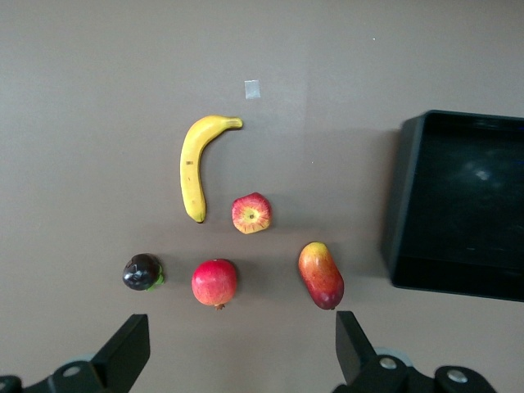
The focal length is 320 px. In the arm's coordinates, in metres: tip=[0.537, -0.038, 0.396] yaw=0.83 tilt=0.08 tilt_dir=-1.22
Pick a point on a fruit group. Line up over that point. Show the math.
Fruit group: pixel (214, 282)
Where the gripper would land: (267, 202)
Error right in the image ≈ -0.087 m
Error up in the image ≈ -0.130 m
Image right, in the arm's axes = (cos(yaw), sin(yaw)) = (cos(0.83), sin(0.83)) = (0.675, 0.738)
Image up, in the arm's axes = (-sin(yaw), cos(yaw)) = (-0.738, 0.675)
Move = error right × image right + error up × image up = -0.087 × (0.675, 0.738) + (-0.130) × (-0.738, 0.675) = (0.037, -0.152) m
Goal = tip + move = (0.537, -0.038) + (0.037, -0.152) = (0.574, -0.190) m
Length of the move = √(0.037² + (-0.152)²) = 0.156 m
Lined up to begin with (within 0.02 m)? 0.156 ≥ 0.02, so no
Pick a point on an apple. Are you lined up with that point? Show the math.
Apple: pixel (252, 214)
Where the gripper would land: (267, 202)
Error right in the image ≈ -0.023 m
Error up in the image ≈ -0.018 m
Image right, in the arm's axes = (cos(yaw), sin(yaw)) = (cos(0.83), sin(0.83)) = (0.675, 0.738)
Image up, in the arm's axes = (-sin(yaw), cos(yaw)) = (-0.738, 0.675)
Move = error right × image right + error up × image up = -0.023 × (0.675, 0.738) + (-0.018) × (-0.738, 0.675) = (-0.002, -0.029) m
Goal = tip + move = (0.537, -0.038) + (-0.002, -0.029) = (0.535, -0.067) m
Length of the move = √((-0.002)² + (-0.029)²) = 0.029 m
Lined up (within 0.02 m)? 0.029 ≥ 0.02, so no
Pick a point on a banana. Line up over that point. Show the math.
Banana: pixel (194, 167)
Where the gripper would land: (267, 202)
Error right in the image ≈ -0.120 m
Error up in the image ≈ 0.057 m
Image right, in the arm's axes = (cos(yaw), sin(yaw)) = (cos(0.83), sin(0.83)) = (0.675, 0.738)
Image up, in the arm's axes = (-sin(yaw), cos(yaw)) = (-0.738, 0.675)
Move = error right × image right + error up × image up = -0.120 × (0.675, 0.738) + 0.057 × (-0.738, 0.675) = (-0.123, -0.050) m
Goal = tip + move = (0.537, -0.038) + (-0.123, -0.050) = (0.414, -0.088) m
Length of the move = √((-0.123)² + (-0.050)²) = 0.133 m
Lined up to begin with (within 0.02 m)? 0.133 ≥ 0.02, so no
